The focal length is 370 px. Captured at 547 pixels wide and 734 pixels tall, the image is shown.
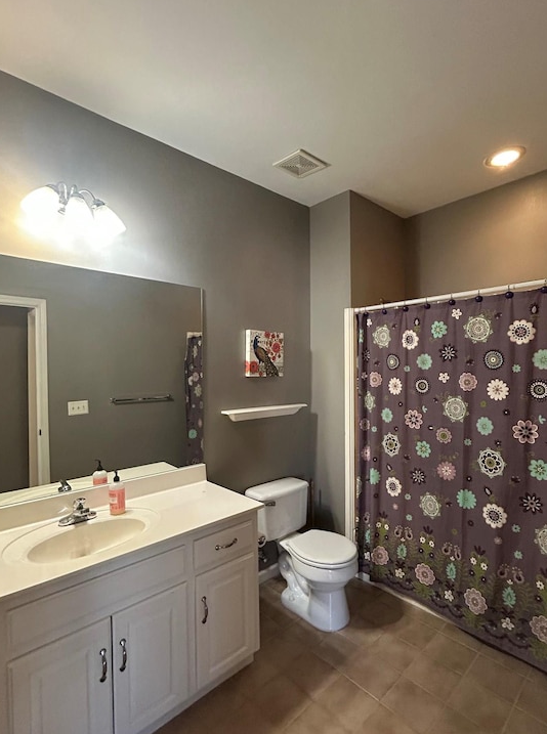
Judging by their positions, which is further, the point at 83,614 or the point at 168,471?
the point at 168,471

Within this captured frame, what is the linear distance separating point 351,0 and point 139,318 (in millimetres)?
1451

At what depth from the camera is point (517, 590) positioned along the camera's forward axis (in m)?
1.68

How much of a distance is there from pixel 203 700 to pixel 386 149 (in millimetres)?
2747

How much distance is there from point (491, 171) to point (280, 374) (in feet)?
5.72

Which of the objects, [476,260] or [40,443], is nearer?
[40,443]

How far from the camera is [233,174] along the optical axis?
2.25m

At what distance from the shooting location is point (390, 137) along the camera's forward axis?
1.89 metres

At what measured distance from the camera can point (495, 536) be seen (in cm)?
176

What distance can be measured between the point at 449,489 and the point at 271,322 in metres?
1.43

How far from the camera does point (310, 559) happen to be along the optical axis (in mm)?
1878

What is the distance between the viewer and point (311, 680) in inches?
63.1

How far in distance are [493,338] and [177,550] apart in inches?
67.2

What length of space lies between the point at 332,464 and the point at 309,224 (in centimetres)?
170

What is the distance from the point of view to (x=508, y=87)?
156 cm

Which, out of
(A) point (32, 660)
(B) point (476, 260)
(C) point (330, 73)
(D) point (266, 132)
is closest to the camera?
(A) point (32, 660)

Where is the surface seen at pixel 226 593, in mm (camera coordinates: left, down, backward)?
(198, 966, -1540)

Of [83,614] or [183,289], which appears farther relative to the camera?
[183,289]

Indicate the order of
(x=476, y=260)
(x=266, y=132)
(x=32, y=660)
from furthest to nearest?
(x=476, y=260)
(x=266, y=132)
(x=32, y=660)

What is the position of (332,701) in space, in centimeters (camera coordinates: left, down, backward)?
(-25, 141, -149)

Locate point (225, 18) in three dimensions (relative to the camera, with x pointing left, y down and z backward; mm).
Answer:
(159, -1164, -1286)

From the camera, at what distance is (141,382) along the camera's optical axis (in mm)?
1854

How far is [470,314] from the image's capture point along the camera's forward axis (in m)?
1.86
